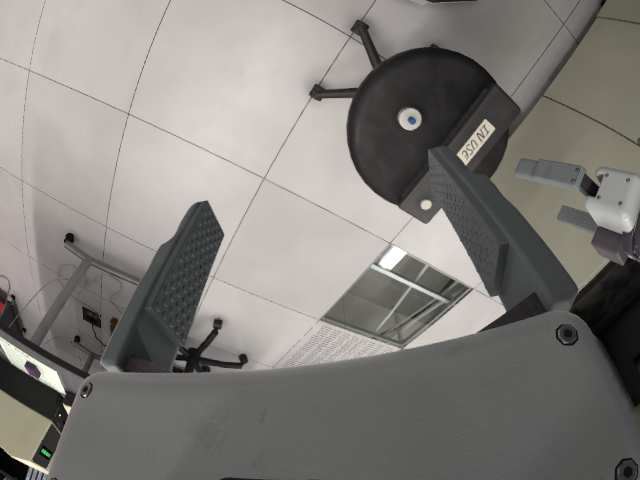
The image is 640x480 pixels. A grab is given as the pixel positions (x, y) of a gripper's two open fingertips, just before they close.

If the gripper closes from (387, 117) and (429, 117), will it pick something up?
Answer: Yes

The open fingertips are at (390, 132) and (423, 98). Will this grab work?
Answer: Yes

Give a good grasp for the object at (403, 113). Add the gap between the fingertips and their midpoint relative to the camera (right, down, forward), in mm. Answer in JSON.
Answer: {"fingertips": [[396, 129], [420, 105]], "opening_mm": 60, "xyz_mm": [152, -210, 500]}

